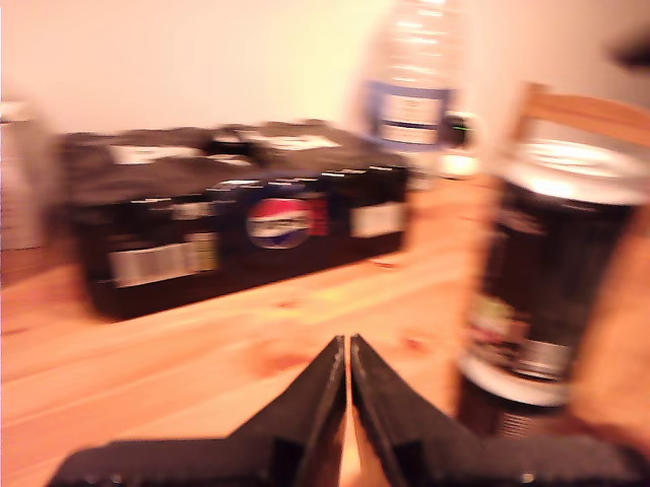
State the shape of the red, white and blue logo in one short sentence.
The logo is round.
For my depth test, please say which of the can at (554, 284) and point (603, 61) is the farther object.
Between the can at (554, 284) and point (603, 61), the greater distance from the camera belongs to point (603, 61).
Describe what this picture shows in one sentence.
A blurry view past a dark gripper shows a wooden surface with a dark Pepsi pack, a clear bottle with a blue label, and a dark cylindrical container with light-coloured bands.
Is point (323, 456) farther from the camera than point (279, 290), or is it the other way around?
Between point (323, 456) and point (279, 290), the greater distance from the camera belongs to point (279, 290).
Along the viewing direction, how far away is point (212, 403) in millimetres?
Point (212, 403) appears at a camera distance of 359 mm.
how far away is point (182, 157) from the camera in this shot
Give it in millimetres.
From the look of it, point (182, 157) is 516 mm from the camera.
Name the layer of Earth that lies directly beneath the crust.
The mantle
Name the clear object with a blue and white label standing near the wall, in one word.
Bottle
